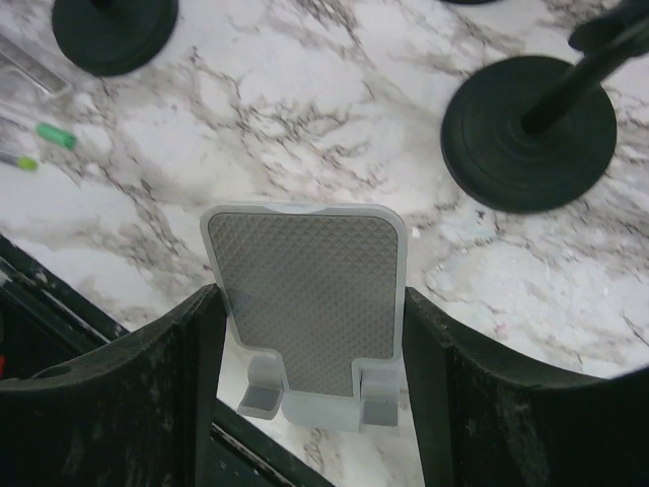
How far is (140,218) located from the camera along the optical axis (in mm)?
316

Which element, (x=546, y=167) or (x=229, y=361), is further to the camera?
(x=229, y=361)

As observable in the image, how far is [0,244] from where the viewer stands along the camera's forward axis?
335mm

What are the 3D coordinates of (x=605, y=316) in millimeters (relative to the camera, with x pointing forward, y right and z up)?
(255, 181, -45)

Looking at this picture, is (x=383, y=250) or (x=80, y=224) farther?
(x=80, y=224)

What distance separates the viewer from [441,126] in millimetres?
284

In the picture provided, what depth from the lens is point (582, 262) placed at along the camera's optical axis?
26.2 centimetres

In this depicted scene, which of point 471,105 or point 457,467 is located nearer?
point 457,467

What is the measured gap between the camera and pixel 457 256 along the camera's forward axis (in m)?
0.28

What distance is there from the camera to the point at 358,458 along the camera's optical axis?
0.27 meters

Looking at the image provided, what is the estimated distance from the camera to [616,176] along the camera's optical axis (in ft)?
0.87

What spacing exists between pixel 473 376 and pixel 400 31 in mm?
302

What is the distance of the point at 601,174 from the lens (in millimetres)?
256

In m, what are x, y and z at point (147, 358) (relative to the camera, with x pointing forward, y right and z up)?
(0.083, -0.038, -0.024)

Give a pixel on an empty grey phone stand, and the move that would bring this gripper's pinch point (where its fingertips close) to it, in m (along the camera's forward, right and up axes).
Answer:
(305, 316), offset (-0.009, -0.002, -0.005)

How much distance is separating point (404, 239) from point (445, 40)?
0.25 m

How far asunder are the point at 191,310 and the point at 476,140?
0.741 ft

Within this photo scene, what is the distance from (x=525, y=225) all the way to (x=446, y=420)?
0.719 ft
